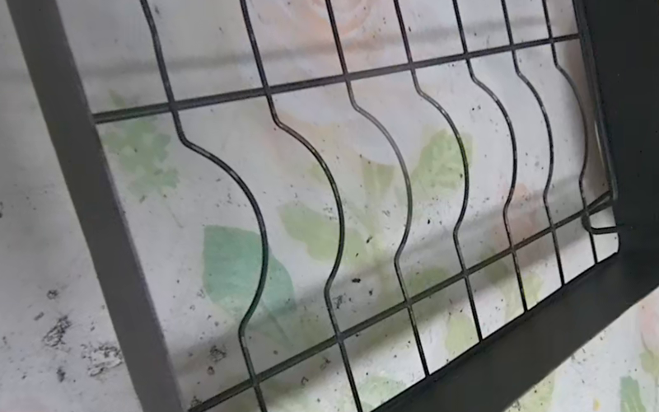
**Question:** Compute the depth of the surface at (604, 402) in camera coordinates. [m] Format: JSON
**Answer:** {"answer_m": 0.333}

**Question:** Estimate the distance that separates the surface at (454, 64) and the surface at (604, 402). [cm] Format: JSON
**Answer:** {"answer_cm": 22.7}

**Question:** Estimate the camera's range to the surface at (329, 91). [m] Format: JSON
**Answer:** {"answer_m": 0.241}

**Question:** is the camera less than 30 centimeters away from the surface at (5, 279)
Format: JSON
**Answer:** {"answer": true}

